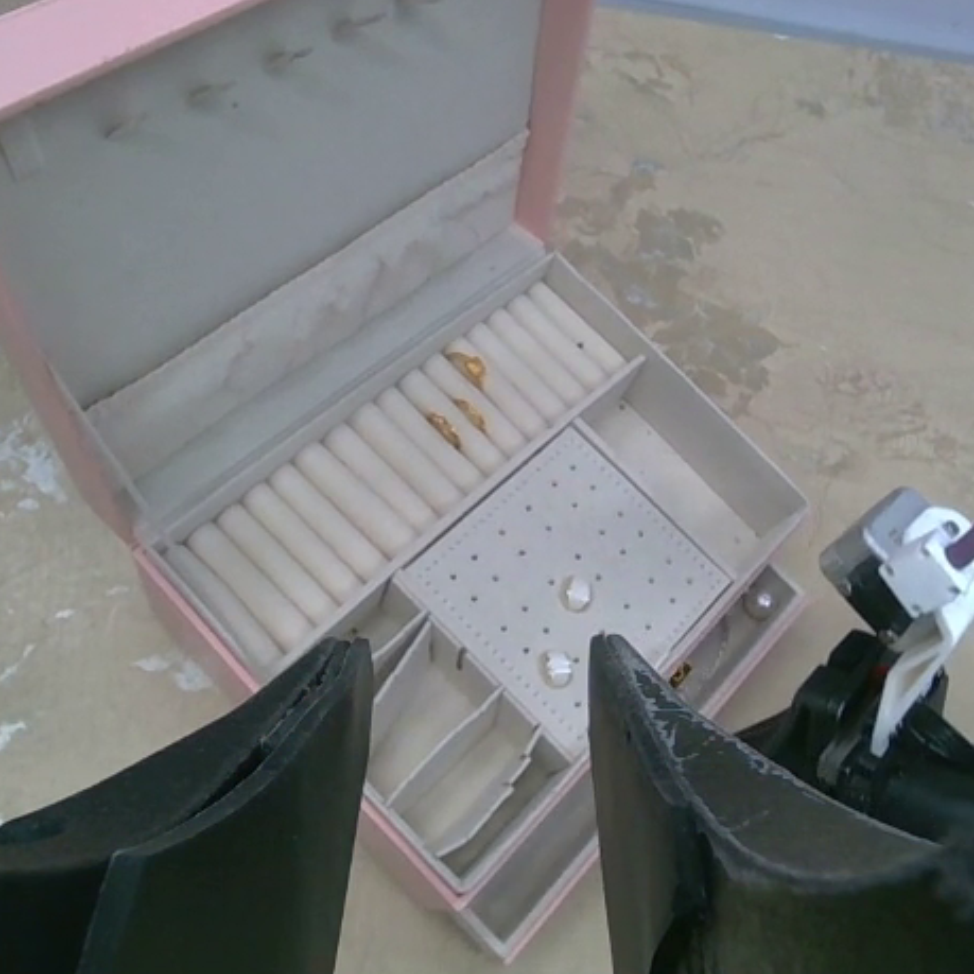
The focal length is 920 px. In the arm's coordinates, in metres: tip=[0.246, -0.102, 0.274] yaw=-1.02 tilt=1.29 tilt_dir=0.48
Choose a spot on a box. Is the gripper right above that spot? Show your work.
Box: at (389, 444)
Spot straight below the gripper: (336, 828)
Gap right in the image ≈ 0.002 m
Gap up in the image ≈ 0.142 m
Image right, in the arm's axes = (cos(yaw), sin(yaw)) = (cos(-1.02), sin(-1.02)) = (0.523, -0.852)
Image up, in the arm's axes = (-sin(yaw), cos(yaw)) = (0.852, 0.523)
Move = gap right * image right + gap up * image up = 0.002 * (0.523, -0.852) + 0.142 * (0.852, 0.523) = (0.122, 0.073) m
Target = tip + move = (0.246, -0.102) + (0.122, 0.073) = (0.368, -0.029) m
Length of the move = sqrt(0.122^2 + 0.073^2) = 0.142 m
Lined up (within 0.02 m)? 0.142 >= 0.02, so no
